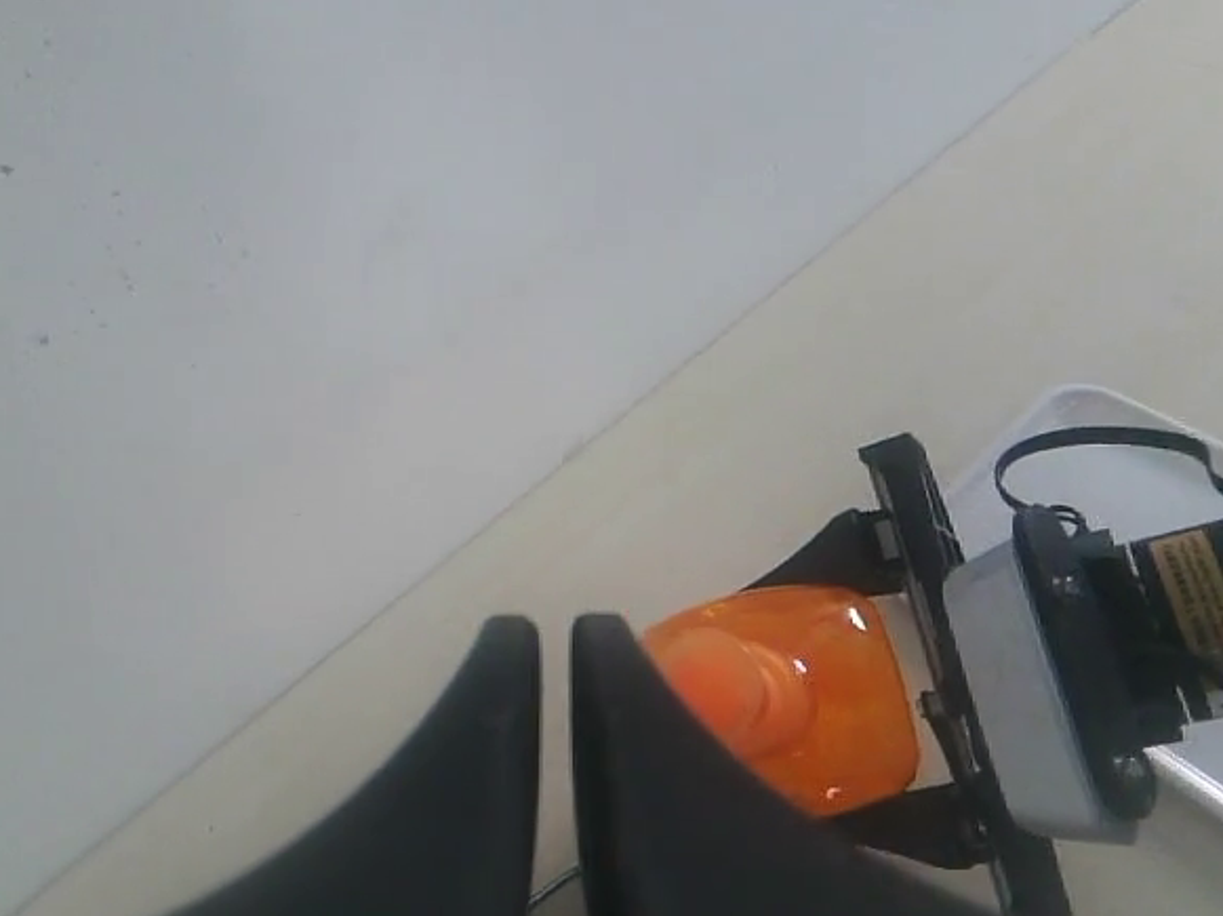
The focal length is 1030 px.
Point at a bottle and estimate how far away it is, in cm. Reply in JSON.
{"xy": [815, 691], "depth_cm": 33.1}
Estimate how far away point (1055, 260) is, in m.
0.71
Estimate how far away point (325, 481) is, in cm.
56.9
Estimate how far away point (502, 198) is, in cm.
55.9
